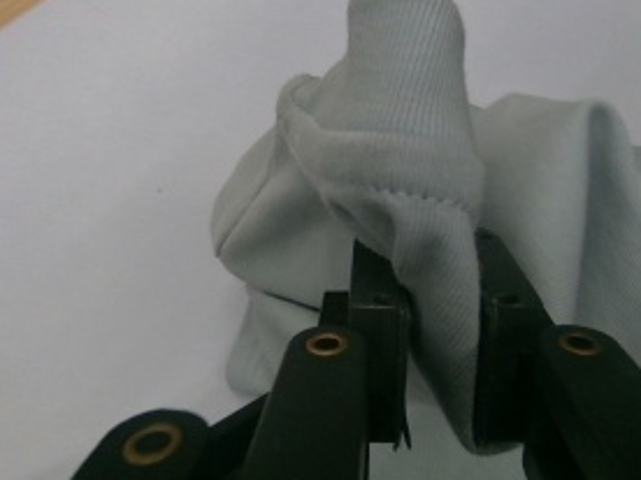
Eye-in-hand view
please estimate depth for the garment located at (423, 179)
~8 cm
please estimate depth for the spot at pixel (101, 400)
~23 cm
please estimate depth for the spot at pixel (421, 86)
~8 cm
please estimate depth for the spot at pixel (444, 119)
~8 cm
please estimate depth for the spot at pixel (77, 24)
~31 cm
